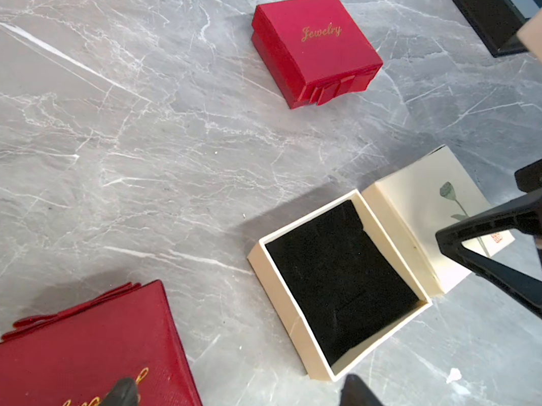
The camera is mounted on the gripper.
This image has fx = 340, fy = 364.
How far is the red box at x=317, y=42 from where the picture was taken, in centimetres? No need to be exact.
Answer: Estimated at 29 cm.
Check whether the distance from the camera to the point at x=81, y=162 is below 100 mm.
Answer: No
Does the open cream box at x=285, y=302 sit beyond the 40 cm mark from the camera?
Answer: No
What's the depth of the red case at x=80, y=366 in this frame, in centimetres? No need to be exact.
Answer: It's 16 cm away.
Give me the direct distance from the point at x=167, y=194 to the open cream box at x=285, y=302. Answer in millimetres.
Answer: Just about 107 mm.
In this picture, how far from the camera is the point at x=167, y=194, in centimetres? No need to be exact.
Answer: Approximately 24 cm.
